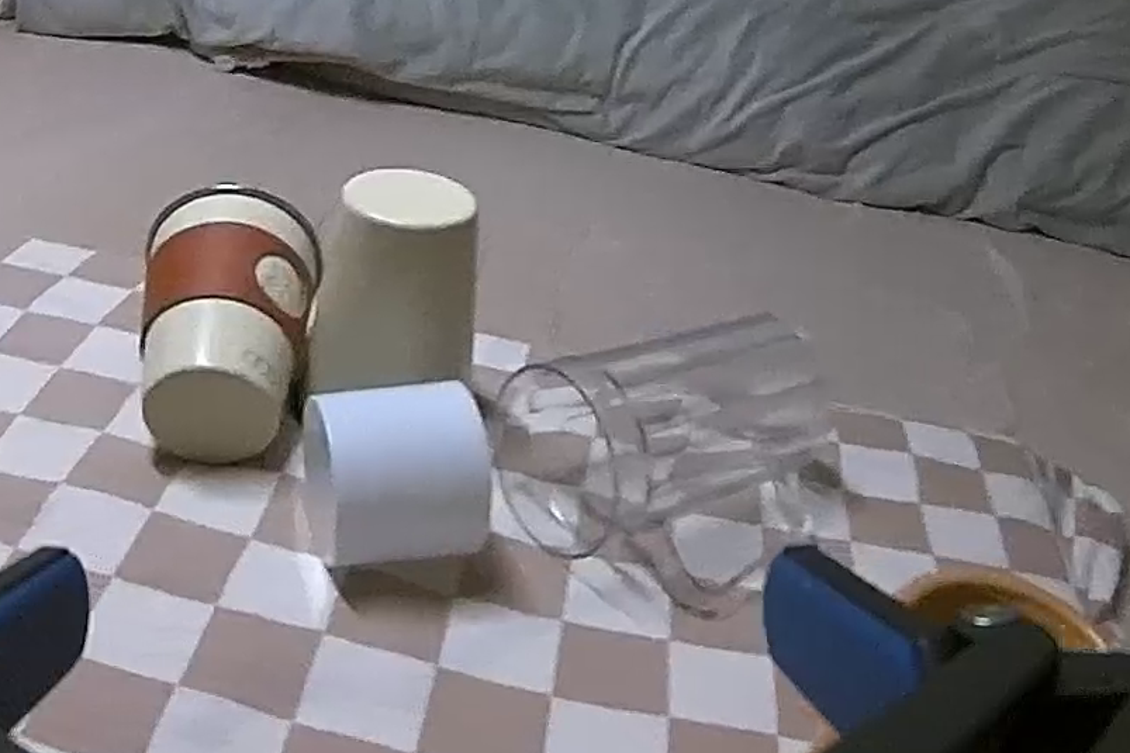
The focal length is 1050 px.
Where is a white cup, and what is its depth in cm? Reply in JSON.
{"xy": [393, 318], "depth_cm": 42.0}
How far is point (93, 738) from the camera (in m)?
0.293
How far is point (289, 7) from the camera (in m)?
1.019
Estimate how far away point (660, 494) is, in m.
0.377
